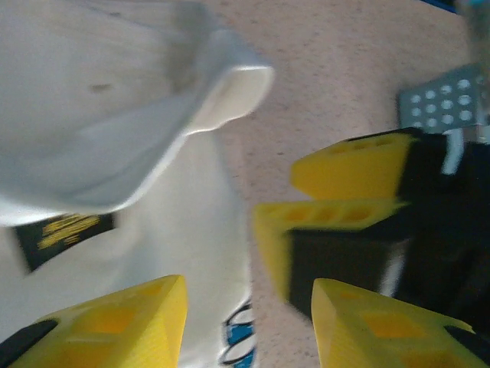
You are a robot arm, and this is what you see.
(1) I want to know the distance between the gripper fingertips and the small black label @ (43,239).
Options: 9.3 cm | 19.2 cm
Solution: 9.3 cm
